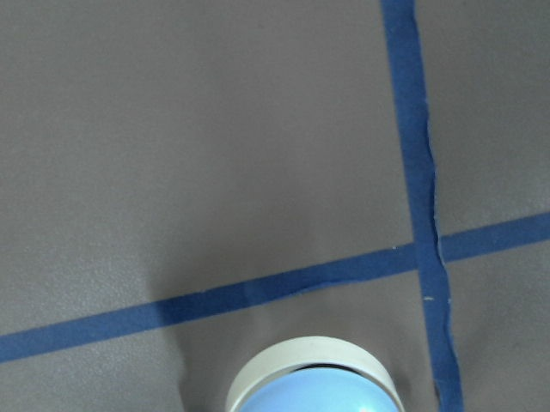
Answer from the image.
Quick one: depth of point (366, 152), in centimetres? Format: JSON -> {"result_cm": 14.5}
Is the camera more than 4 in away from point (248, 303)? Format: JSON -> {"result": true}
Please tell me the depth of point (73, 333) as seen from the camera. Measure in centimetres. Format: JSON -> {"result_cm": 15.7}
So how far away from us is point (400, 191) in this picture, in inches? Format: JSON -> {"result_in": 5.9}
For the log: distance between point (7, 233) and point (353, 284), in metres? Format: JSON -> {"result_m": 0.133}
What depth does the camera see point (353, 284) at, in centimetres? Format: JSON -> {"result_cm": 15.5}
